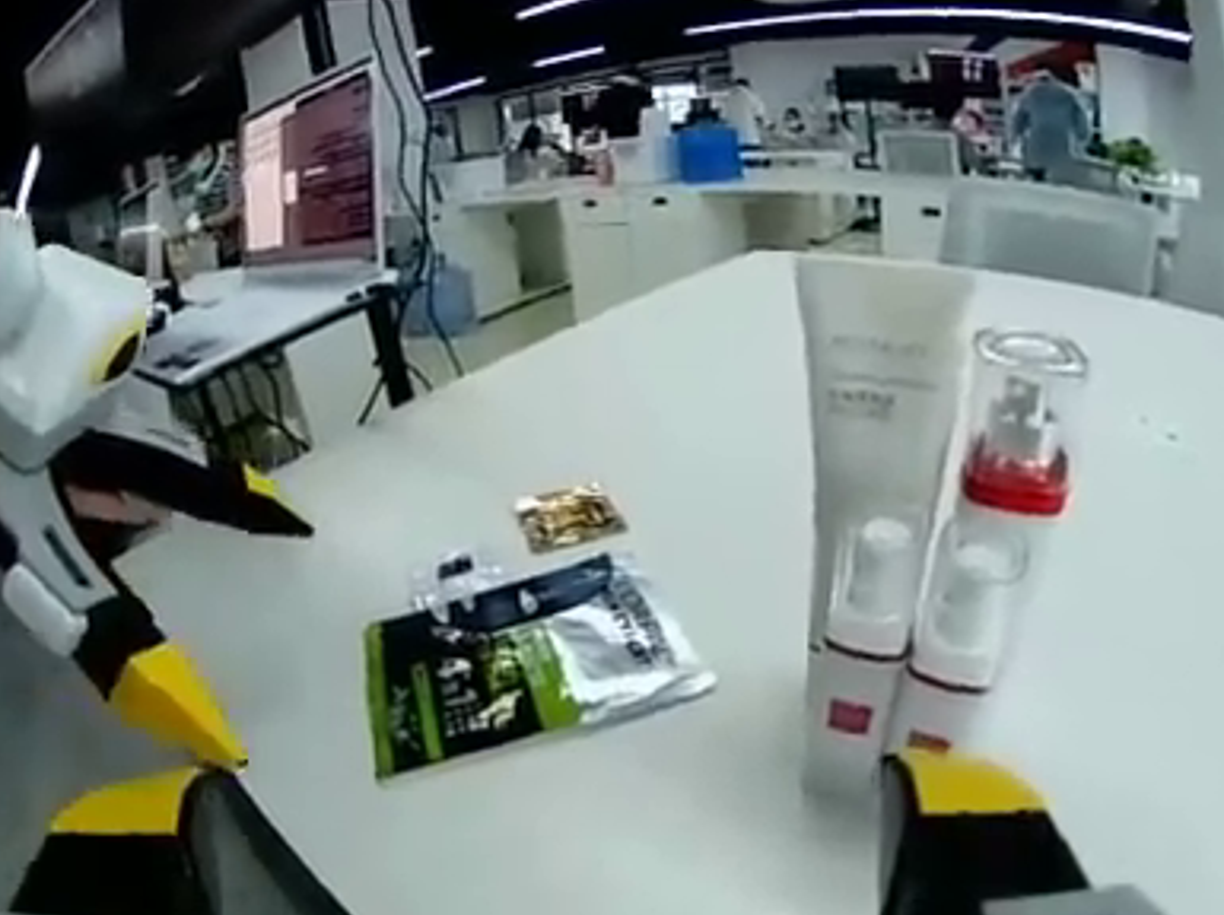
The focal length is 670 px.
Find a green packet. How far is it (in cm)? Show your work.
Location: (570, 646)
Opposite edges: (371, 697), (673, 622)
Size in the image = √((673 - 371)² + (697 - 622)²) = 311 px
Real size ≈ 15.7 cm
Depth = focal length × real size / size in the image = 670 × 15.7 / 311 = 33.8 cm
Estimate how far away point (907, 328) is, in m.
0.183
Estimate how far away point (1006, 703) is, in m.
0.234
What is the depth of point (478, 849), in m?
0.231
